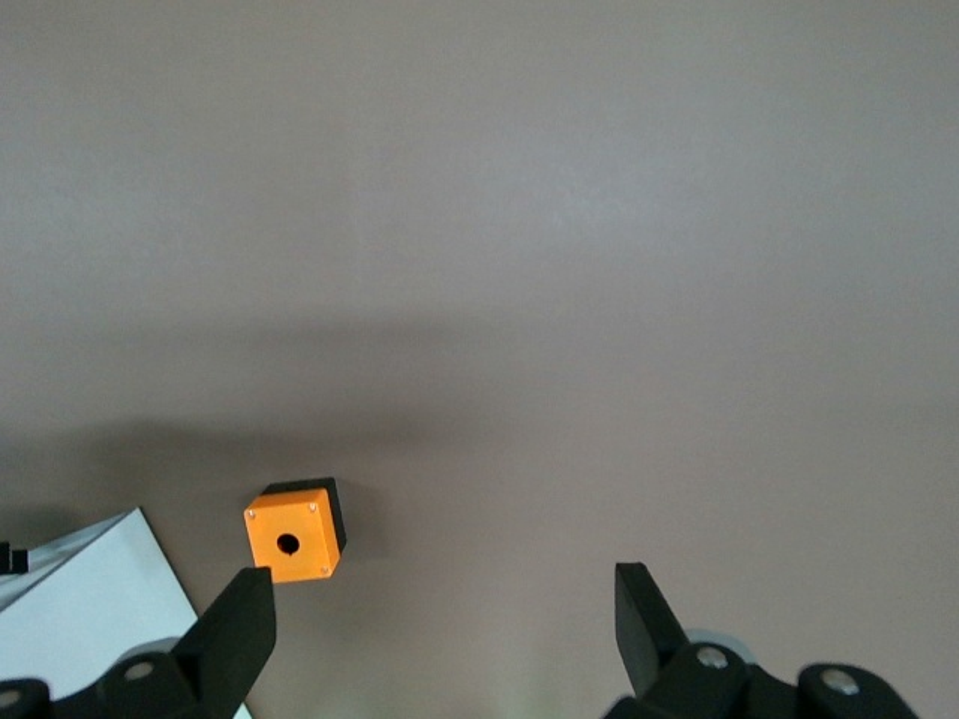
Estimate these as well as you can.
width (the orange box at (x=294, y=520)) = 8.9 cm.
